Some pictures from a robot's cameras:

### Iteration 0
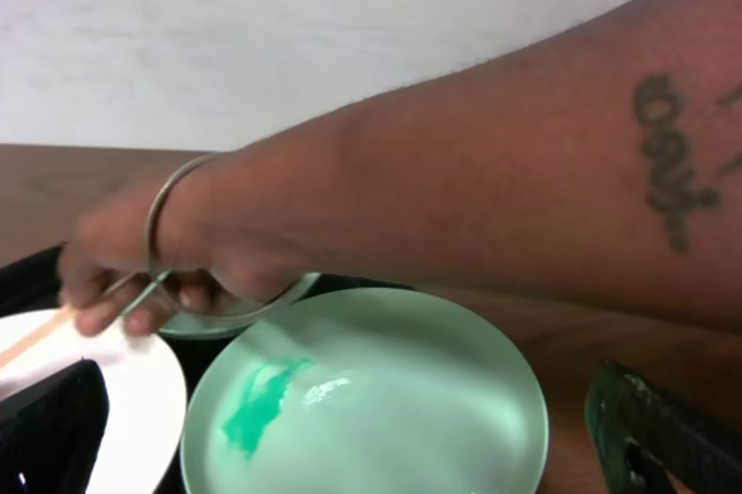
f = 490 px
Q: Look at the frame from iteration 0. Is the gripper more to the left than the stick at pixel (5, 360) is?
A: no

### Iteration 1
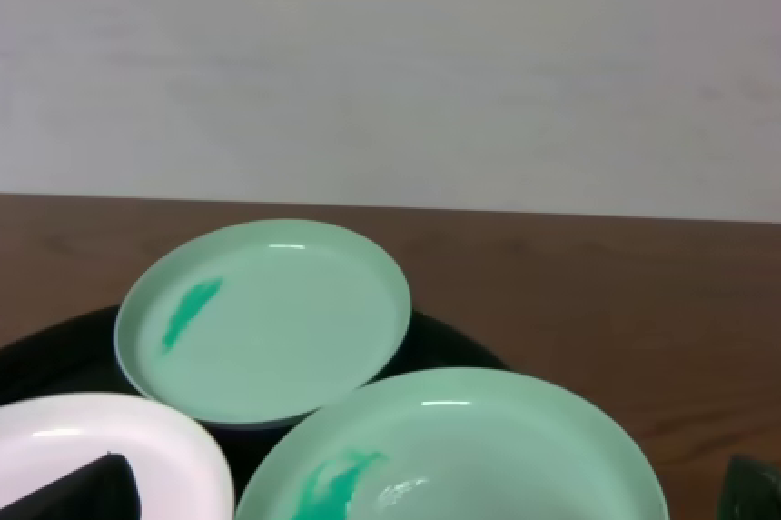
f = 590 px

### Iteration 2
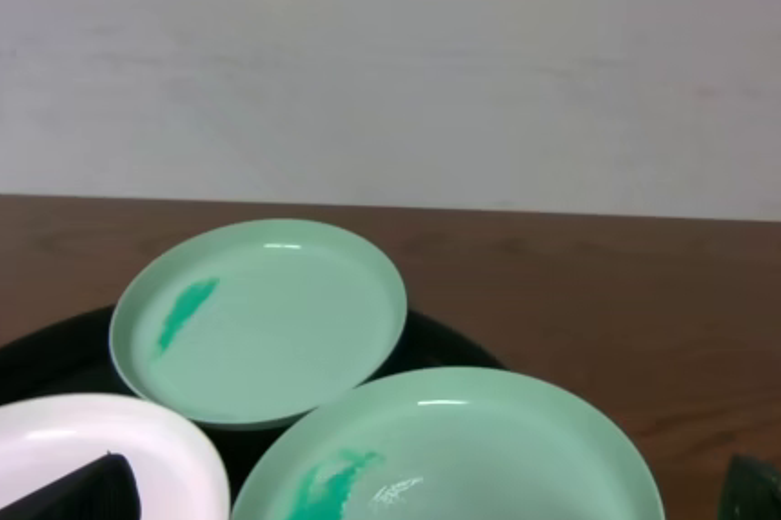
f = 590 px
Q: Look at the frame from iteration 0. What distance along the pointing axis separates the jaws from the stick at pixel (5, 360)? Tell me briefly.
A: Looks like 160 millimeters.
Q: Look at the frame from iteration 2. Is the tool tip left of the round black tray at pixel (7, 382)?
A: no
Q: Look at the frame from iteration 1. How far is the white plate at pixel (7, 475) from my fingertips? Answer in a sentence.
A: The gap is 287 millimeters.
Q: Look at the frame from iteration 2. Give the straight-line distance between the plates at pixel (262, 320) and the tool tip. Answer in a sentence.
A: It measures 312 millimeters.
